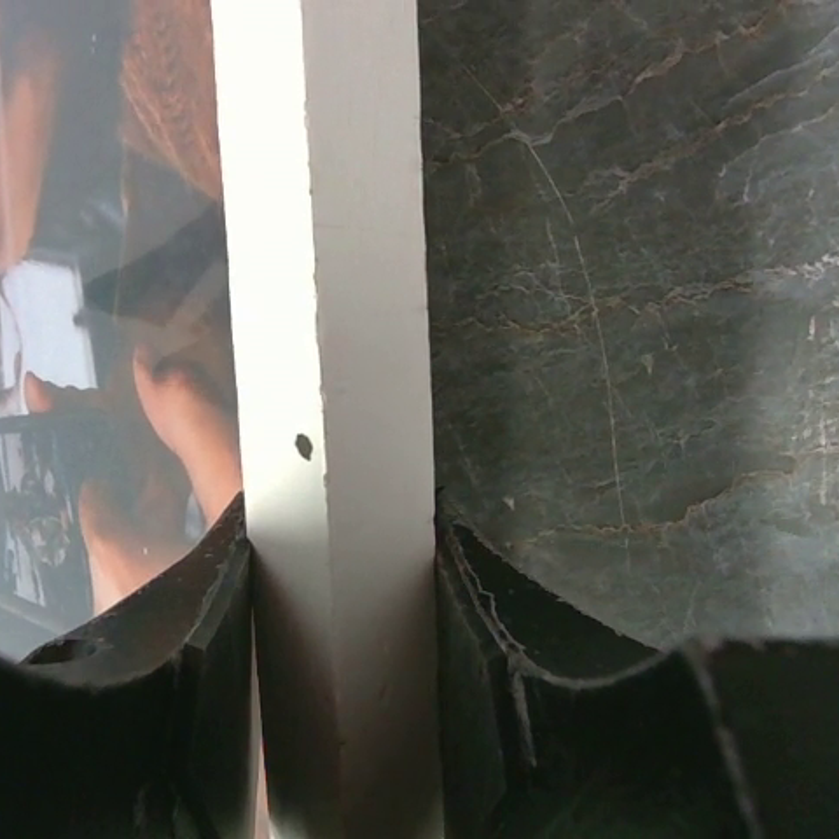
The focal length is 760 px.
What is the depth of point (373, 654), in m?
0.109
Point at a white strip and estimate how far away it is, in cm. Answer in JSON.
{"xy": [317, 56], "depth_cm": 10.3}
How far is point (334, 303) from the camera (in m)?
0.105
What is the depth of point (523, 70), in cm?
20.8
